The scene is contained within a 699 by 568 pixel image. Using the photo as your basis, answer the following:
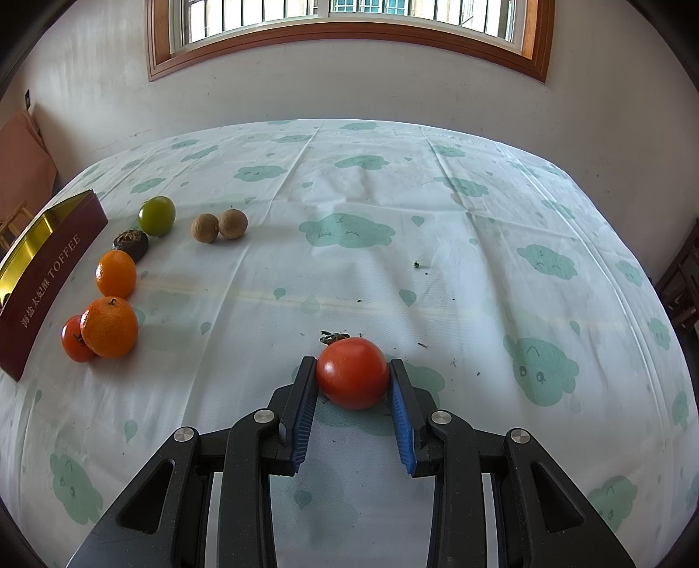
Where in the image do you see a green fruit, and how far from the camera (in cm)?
(156, 214), 17.6 cm

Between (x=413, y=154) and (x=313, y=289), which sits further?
(x=413, y=154)

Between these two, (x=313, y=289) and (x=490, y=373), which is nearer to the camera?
(x=490, y=373)

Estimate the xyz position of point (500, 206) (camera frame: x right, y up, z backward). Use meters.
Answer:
(0.157, 0.095, -0.239)

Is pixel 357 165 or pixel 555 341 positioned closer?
pixel 555 341

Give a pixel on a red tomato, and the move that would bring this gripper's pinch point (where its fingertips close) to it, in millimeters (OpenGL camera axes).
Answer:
(351, 371), offset (-1, 8, 30)

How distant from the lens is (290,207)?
215mm

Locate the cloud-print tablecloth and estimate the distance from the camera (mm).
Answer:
(349,182), 247 mm

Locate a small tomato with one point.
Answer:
(75, 339)

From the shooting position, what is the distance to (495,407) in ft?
0.365

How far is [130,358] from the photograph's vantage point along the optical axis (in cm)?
11.9

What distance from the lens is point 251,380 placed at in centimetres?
11.9

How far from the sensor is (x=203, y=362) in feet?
0.405

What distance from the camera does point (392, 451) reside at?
0.331ft

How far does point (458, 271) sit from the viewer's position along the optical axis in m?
0.171

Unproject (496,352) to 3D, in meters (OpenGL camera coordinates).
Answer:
(0.080, -0.031, -0.131)

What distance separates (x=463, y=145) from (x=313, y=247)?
0.352m

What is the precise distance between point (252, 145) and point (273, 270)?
0.284 metres

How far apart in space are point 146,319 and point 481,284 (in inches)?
8.75

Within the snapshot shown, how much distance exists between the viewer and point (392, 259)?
0.176 metres

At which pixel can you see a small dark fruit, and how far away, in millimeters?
[130,244], 162 millimeters

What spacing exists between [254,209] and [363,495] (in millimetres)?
219
